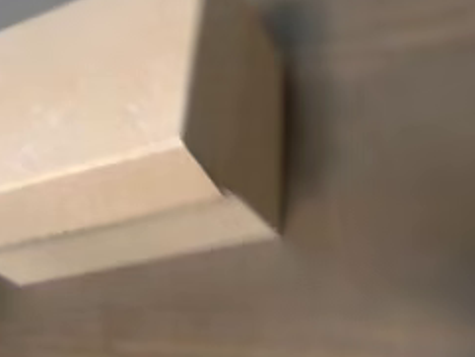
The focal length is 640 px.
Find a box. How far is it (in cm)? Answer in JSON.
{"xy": [97, 154], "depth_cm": 29.3}
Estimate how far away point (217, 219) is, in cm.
33.9
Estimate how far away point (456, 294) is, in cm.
29.3
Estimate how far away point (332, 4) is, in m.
0.431
